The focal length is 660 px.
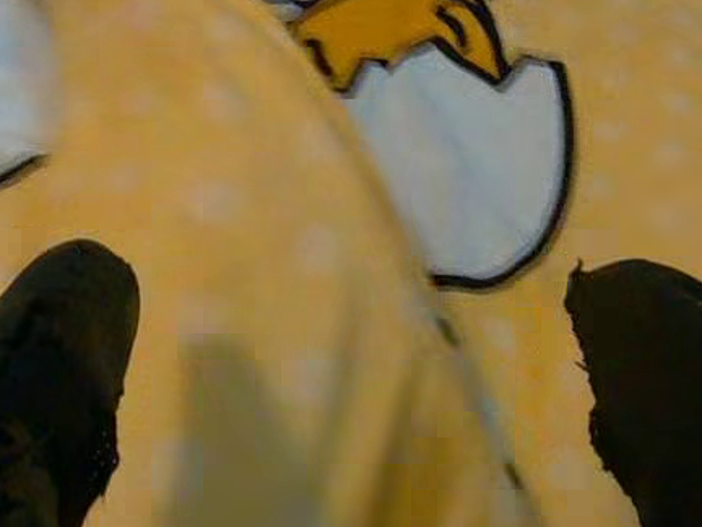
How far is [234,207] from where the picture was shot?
0.15m

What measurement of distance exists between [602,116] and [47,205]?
20.7 cm

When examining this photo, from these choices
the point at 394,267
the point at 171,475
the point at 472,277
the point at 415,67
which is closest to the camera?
the point at 171,475

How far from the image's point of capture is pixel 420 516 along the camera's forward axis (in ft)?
0.45

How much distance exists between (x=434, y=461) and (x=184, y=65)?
0.12 m

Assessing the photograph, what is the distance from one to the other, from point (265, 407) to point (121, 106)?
0.10m

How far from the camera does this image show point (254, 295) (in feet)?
0.47

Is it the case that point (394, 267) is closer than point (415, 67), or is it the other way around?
point (394, 267)

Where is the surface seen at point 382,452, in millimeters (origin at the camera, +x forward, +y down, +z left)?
(139, 39, -6)

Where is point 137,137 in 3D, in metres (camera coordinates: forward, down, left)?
(0.168, -0.033, 0.056)

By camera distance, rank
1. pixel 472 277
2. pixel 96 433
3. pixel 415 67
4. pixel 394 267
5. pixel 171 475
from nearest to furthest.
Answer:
1. pixel 96 433
2. pixel 171 475
3. pixel 394 267
4. pixel 472 277
5. pixel 415 67

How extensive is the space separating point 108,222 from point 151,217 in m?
0.01

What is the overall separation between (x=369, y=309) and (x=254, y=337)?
1.06 inches

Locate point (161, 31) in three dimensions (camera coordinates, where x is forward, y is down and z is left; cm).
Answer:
(18.4, -6.7, 5.4)

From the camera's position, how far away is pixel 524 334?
215 mm

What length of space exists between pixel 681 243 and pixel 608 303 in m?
0.15

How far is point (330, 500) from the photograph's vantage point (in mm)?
132

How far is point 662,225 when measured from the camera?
0.775 ft

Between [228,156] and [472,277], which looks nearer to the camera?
[228,156]

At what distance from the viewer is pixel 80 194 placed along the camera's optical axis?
0.546 feet

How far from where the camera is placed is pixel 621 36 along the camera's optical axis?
0.29 m

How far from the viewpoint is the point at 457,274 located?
22.7 cm
